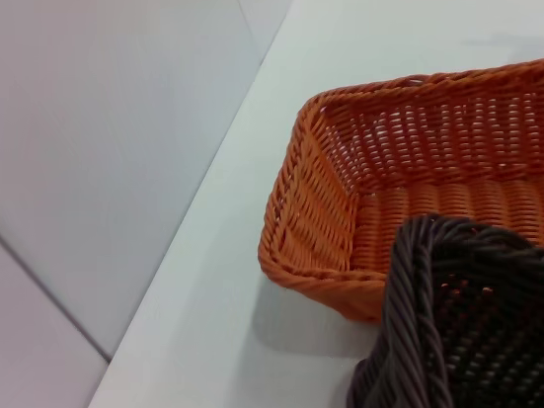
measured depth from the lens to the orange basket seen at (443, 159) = 20.0 in
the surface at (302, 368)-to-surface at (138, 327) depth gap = 3.8 in
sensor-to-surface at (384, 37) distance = 28.7 in
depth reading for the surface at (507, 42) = 25.1 in
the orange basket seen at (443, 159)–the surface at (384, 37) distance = 10.8 in
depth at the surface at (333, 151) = 20.5 in
